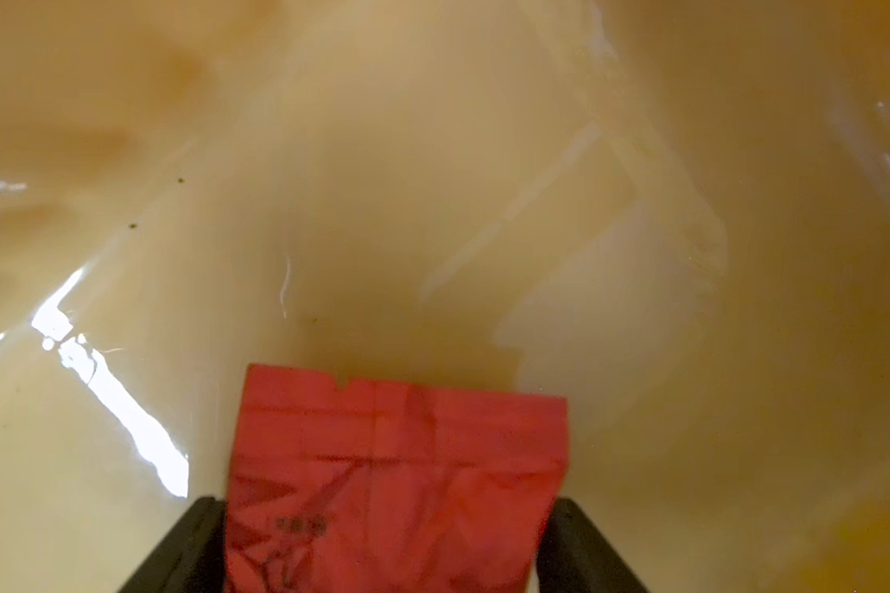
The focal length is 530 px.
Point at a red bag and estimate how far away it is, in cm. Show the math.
Location: (392, 485)
Edges: (225, 528), (532, 562)
Size in pixels = √((532 − 225)² + (562 − 528)²) = 309 px
True size ≈ 4.5 cm
Depth = focal length × true size / size in pixels = 530 × 4.5 / 309 = 7.7 cm
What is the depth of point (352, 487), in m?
0.08
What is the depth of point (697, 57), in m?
0.09
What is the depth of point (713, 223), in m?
0.10
